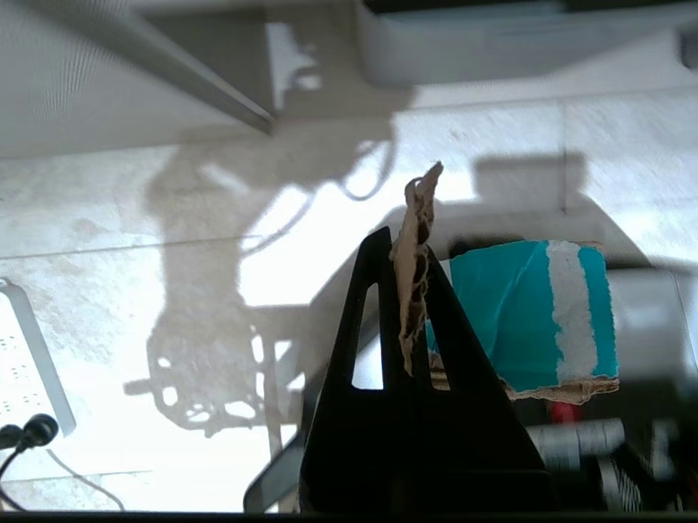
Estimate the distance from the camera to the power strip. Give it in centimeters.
69.0 cm or so.
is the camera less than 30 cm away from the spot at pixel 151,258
No
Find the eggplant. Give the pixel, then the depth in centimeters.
I can't tell, because I don't see any eggplant.
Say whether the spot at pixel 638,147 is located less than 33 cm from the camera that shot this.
No
